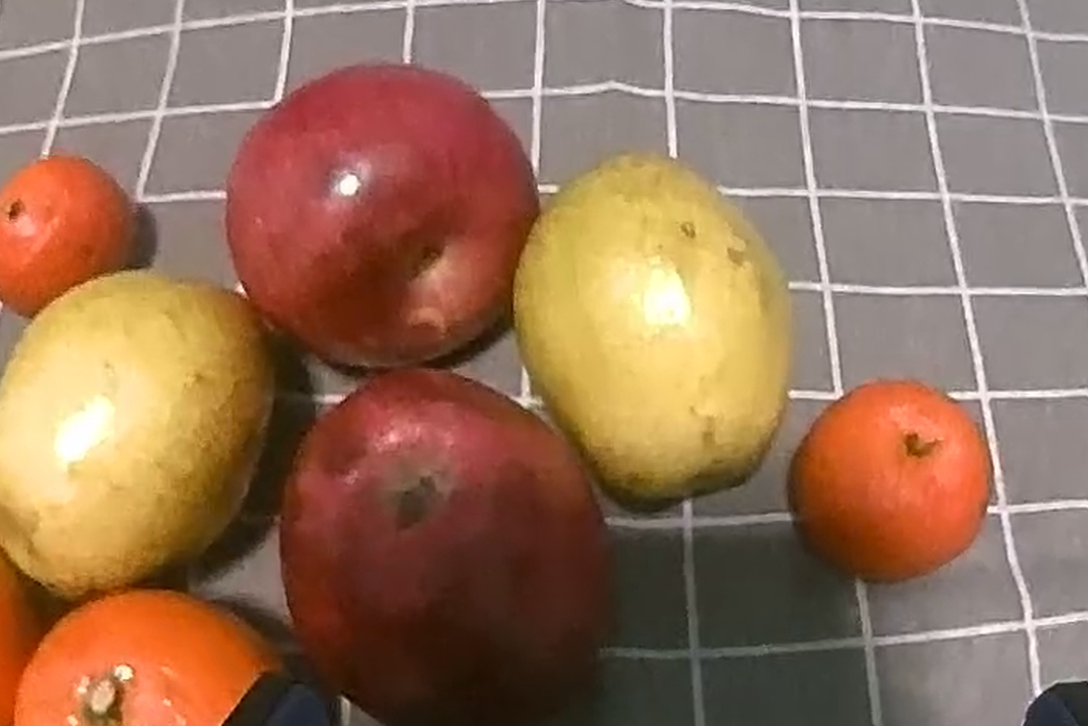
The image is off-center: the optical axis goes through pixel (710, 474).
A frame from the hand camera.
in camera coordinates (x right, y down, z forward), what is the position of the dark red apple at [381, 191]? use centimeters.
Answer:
(-6.1, -5.1, 18.9)
